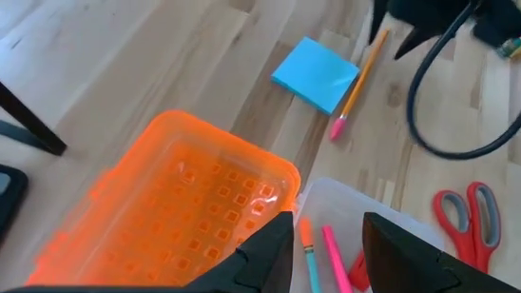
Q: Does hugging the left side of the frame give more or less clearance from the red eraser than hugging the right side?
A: more
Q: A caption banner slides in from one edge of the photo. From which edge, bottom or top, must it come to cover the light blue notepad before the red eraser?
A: top
